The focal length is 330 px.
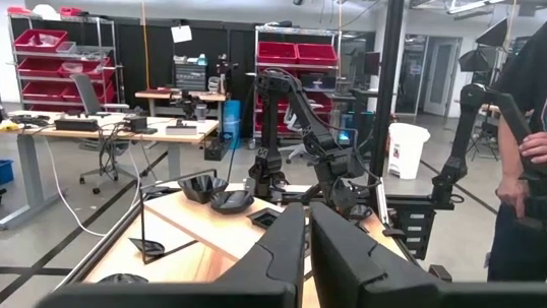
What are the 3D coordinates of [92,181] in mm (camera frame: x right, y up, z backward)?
(-1868, -285, -3390)

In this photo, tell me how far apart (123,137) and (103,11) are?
11.632ft

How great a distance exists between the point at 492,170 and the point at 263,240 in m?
5.276

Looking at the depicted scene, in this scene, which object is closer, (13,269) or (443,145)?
(13,269)

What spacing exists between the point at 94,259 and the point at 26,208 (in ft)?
8.022

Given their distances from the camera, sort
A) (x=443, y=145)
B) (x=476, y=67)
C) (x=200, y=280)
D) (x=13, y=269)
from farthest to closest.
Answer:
1. (x=476, y=67)
2. (x=443, y=145)
3. (x=13, y=269)
4. (x=200, y=280)

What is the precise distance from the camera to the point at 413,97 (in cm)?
525.0

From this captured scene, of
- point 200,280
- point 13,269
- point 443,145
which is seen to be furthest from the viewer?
point 443,145

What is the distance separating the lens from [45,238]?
92.90 inches

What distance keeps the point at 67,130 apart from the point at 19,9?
3.582 metres

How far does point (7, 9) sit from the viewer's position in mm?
4532

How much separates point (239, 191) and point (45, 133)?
2029 mm

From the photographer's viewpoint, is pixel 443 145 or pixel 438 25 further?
pixel 438 25

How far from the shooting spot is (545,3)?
4.743 metres

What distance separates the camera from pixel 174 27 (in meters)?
4.777

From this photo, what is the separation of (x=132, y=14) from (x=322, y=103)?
3030 mm

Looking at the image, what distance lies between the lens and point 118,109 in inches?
132.43

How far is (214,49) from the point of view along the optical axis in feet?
16.099

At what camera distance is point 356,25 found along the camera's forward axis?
198.45 inches

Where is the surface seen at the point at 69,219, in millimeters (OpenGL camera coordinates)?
(-1645, -527, -2646)

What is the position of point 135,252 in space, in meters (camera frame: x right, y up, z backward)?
(-0.324, -0.232, -0.769)

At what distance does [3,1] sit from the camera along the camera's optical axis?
15.215ft

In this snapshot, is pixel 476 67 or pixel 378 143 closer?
pixel 378 143
